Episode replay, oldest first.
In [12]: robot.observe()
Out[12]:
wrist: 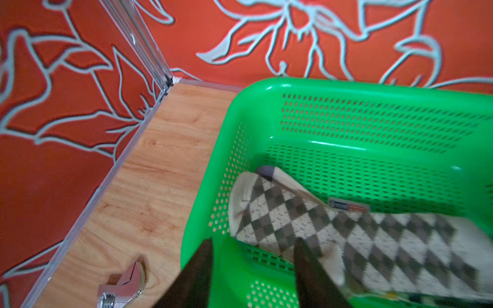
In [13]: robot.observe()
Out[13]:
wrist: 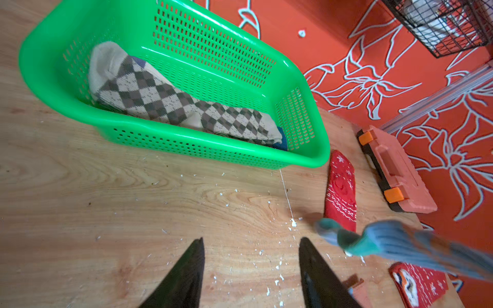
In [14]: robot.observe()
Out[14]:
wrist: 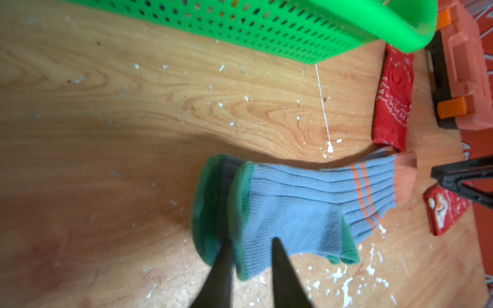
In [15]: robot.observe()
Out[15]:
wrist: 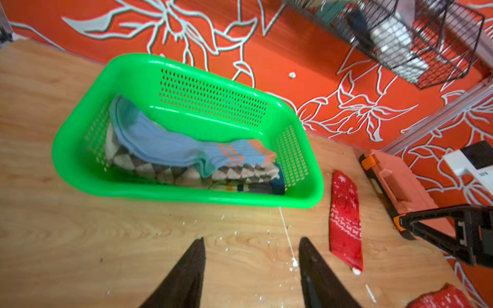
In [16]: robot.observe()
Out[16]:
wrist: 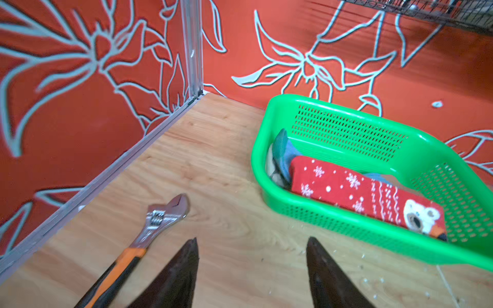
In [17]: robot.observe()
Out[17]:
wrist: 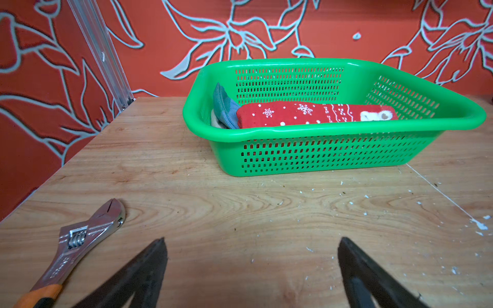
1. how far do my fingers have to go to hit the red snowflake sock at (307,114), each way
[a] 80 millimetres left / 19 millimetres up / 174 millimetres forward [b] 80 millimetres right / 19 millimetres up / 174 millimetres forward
[b] 80 millimetres right / 19 millimetres up / 174 millimetres forward
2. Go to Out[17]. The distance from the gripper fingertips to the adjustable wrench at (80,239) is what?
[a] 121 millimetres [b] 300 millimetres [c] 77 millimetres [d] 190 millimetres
[d] 190 millimetres
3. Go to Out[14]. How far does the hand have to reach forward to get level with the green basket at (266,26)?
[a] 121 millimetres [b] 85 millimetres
[b] 85 millimetres
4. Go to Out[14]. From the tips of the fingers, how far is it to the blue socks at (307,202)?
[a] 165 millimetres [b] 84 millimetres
[b] 84 millimetres
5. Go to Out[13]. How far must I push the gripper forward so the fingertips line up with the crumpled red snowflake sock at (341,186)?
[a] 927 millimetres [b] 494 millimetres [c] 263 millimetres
[c] 263 millimetres
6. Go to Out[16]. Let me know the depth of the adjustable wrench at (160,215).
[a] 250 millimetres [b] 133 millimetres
[a] 250 millimetres
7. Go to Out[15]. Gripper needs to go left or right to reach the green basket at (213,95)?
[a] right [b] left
[b] left
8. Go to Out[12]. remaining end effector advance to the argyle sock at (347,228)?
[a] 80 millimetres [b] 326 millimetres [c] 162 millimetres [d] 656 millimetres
[a] 80 millimetres
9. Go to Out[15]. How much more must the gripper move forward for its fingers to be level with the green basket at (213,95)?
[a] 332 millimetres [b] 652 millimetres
[a] 332 millimetres
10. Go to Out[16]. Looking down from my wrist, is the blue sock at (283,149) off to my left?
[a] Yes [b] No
[b] No
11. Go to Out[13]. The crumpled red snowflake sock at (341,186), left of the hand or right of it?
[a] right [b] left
[a] right
